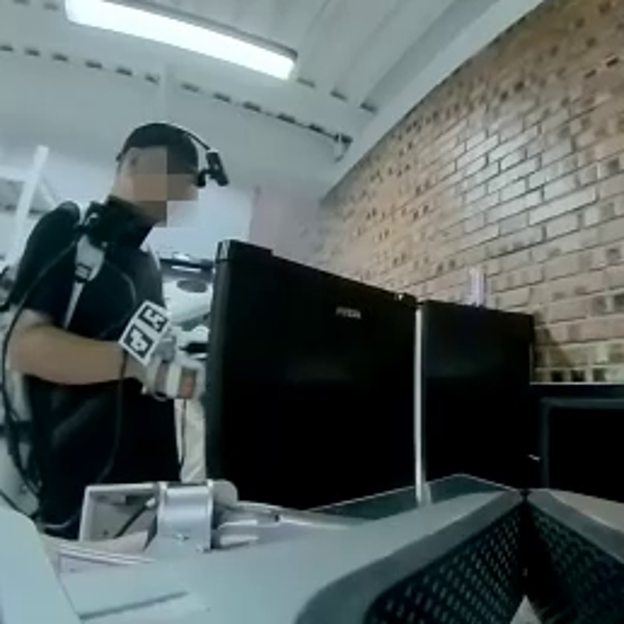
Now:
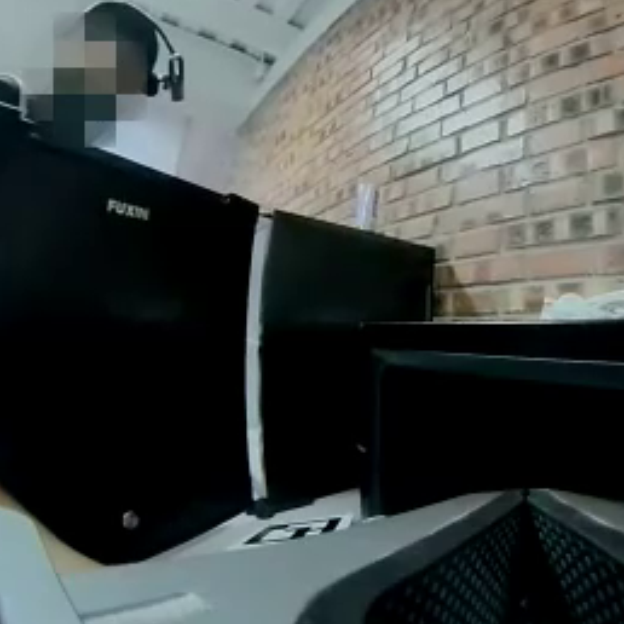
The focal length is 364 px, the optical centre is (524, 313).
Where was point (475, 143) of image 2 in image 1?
[558, 231]
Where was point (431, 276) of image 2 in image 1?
[532, 337]
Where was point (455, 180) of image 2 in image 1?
[545, 260]
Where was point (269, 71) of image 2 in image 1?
[348, 150]
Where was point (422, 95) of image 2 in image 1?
[507, 188]
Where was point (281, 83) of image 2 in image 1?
[363, 163]
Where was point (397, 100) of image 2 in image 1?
[485, 191]
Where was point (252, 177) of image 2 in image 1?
[344, 246]
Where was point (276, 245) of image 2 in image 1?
[432, 327]
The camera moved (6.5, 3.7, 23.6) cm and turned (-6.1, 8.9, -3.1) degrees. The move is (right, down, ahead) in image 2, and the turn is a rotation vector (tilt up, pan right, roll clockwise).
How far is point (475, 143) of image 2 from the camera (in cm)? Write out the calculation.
In image 1: (558, 231)
Lens distortion: too large to triangulate
Depth by eye ≈ 76.1 cm
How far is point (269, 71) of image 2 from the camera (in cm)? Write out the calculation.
In image 1: (348, 150)
Lens distortion: too large to triangulate
Depth by eye ≈ 182.0 cm
